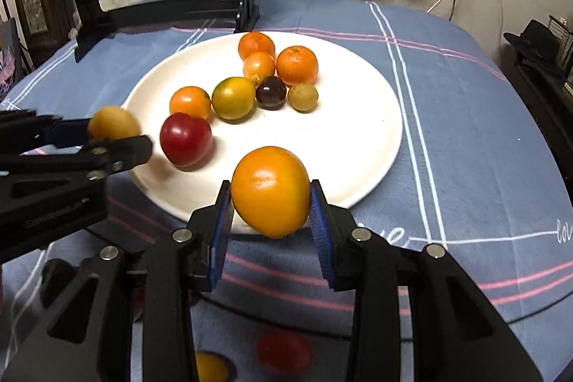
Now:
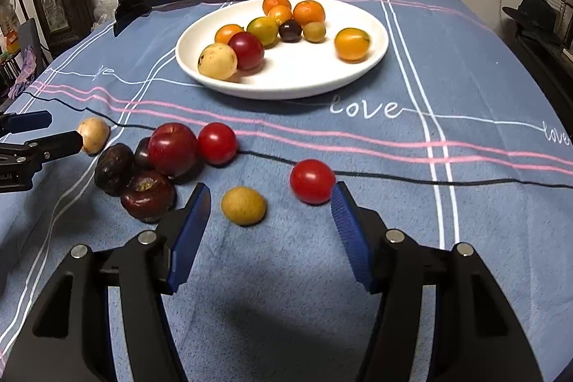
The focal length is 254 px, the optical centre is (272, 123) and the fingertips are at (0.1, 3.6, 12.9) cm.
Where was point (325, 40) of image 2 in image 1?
[317, 106]
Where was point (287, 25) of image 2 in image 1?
[266, 87]
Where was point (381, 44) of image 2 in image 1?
[393, 138]
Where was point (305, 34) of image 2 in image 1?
[290, 99]
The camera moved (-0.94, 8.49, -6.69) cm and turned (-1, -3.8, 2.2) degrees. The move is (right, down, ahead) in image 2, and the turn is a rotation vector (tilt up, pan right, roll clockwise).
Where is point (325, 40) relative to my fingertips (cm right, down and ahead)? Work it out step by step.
Match in image 1: (317, 106)
Lens distortion: too large to triangulate
Depth ≈ 31.1 cm
Right of the camera ≈ 6.9 cm
Down from the camera ≈ -10.7 cm
From the fingertips = (right, down, depth) - fingertips = (6.9, -10.7, 31.1) - (0.1, 3.6, 12.9) = (6.8, -14.3, 18.2) cm
Would the fingertips close on that exact spot? no
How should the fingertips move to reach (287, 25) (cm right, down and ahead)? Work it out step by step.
Match in image 1: (266, 87)
Lens distortion: too large to triangulate
Depth ≈ 30.2 cm
Right of the camera ≈ 1.8 cm
Down from the camera ≈ -12.2 cm
From the fingertips = (right, down, depth) - fingertips = (1.8, -12.2, 30.2) - (0.1, 3.6, 12.9) = (1.7, -15.8, 17.3) cm
Would the fingertips close on that exact spot? no
